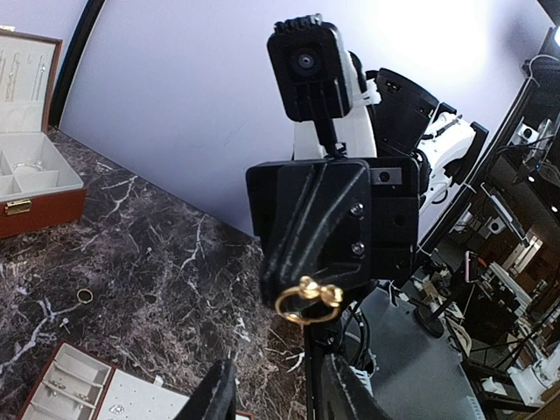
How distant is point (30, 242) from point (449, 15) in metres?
0.88

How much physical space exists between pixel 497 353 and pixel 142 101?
392.5cm

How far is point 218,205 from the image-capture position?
705 millimetres

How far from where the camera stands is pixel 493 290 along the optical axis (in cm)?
281.2

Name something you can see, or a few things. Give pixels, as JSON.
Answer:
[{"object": "small gold-coloured hoop", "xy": [308, 300]}]

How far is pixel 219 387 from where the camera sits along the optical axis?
7.1 cm

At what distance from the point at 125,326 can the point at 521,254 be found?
5108 mm

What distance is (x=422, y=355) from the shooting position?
1.873 feet

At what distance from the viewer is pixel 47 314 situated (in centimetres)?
25.2

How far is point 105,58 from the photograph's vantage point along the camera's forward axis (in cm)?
57.6

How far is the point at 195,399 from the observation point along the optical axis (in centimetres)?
6.5

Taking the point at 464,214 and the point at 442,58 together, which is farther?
the point at 464,214

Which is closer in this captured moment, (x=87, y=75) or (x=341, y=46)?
(x=341, y=46)

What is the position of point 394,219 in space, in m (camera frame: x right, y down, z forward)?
(0.069, 0.004, 0.161)

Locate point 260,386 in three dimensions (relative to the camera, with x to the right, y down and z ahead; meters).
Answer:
(-0.016, 0.219, 0.333)

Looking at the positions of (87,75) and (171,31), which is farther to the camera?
(87,75)

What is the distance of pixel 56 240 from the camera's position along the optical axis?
0.34 meters

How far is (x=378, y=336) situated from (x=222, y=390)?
577 millimetres
